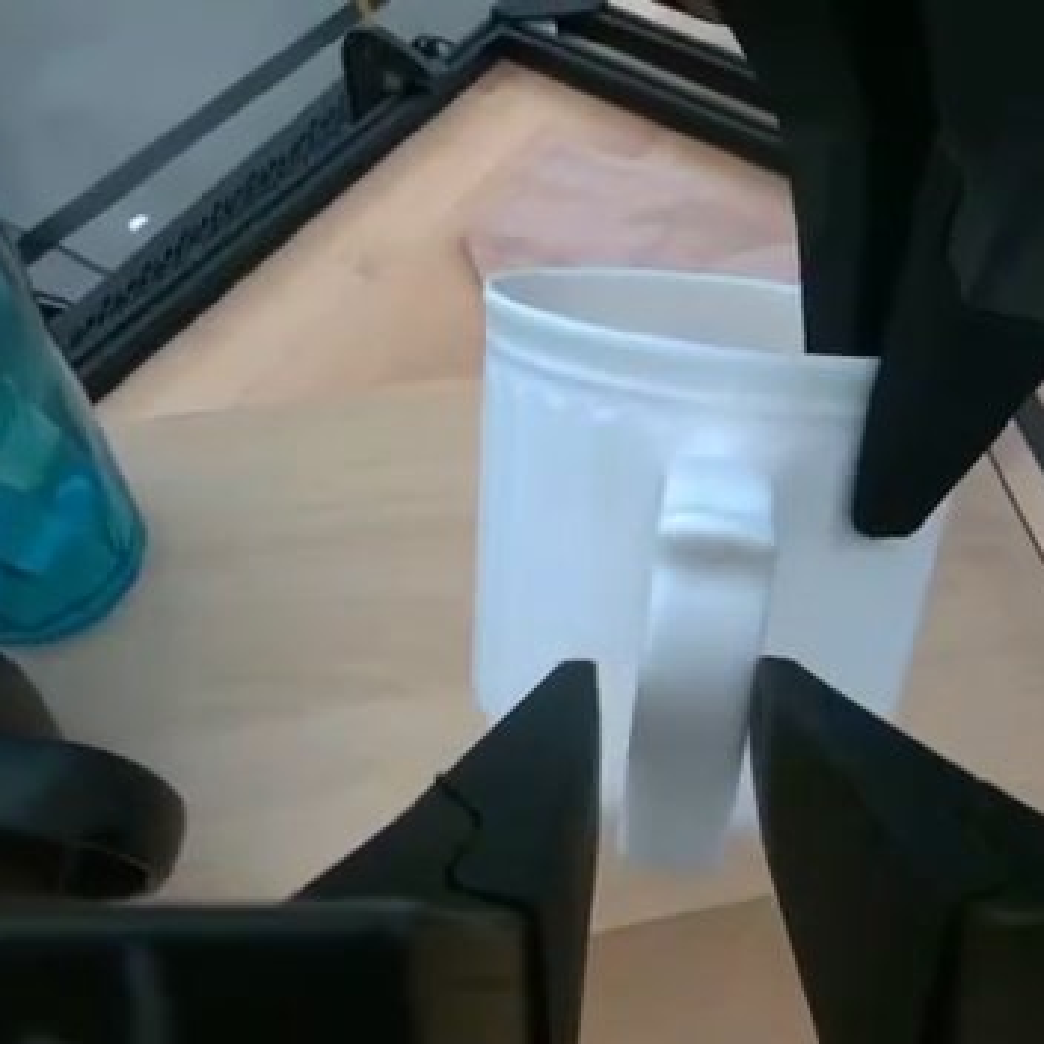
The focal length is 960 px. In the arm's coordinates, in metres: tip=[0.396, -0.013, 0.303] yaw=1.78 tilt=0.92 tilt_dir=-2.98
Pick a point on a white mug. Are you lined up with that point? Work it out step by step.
White mug: at (668, 594)
Spot straight below the gripper: (666, 740)
Gap right in the picture: about 0.000 m
Gap up in the picture: about 0.013 m
Picture right, in the arm's axes = (cos(yaw), sin(yaw)) = (cos(1.78), sin(1.78)) = (-0.208, 0.978)
Picture up, in the arm's axes = (-sin(yaw), cos(yaw)) = (-0.978, -0.208)
Move = gap right * picture right + gap up * picture up = 0.000 * (-0.208, 0.978) + 0.013 * (-0.978, -0.208) = (-0.013, -0.003) m
Target = tip + move = (0.396, -0.013) + (-0.013, -0.003) = (0.383, -0.016) m
Length of the move = sqrt((-0.013)^2 + (-0.003)^2) = 0.013 m
Lined up (within 0.02 m)? 0.013 < 0.02, so yes
